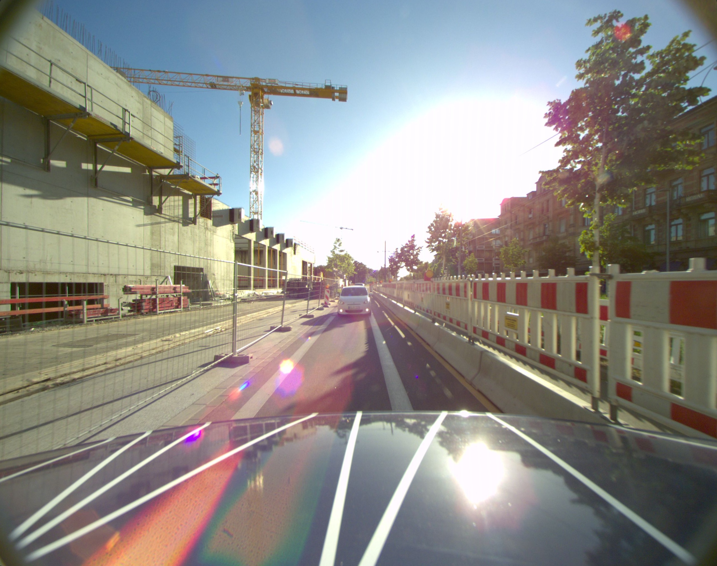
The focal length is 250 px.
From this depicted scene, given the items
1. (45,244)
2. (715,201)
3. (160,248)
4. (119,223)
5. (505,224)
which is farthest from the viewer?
(505,224)

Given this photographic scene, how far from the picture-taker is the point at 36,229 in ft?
30.0

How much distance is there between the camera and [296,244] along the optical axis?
38.6m

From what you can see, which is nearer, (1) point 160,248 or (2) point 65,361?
(2) point 65,361

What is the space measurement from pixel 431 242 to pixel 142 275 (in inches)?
633

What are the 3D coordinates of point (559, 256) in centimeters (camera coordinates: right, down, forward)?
(2520, -376, 3184)

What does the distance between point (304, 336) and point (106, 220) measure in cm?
1111

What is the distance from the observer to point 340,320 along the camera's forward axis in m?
11.7

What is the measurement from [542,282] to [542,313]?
48.9 metres

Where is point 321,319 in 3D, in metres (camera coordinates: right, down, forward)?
(-1.88, 1.65, 12.28)

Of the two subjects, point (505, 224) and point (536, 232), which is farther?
point (505, 224)

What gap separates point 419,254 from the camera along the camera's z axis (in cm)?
2464

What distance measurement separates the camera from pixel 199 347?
658cm

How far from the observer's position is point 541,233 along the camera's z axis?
138 feet

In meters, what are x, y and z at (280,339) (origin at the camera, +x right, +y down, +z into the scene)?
(-2.47, 1.66, 7.83)

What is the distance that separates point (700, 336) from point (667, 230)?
122ft

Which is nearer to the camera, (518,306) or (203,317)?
(518,306)

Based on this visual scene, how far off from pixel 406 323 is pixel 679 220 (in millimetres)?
33669

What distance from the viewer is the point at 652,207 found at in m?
25.0

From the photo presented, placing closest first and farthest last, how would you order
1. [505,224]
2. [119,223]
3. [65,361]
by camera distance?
[65,361] → [119,223] → [505,224]

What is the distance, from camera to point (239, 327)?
30.4ft

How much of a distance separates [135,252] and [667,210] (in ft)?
137

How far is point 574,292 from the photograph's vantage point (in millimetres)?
35233
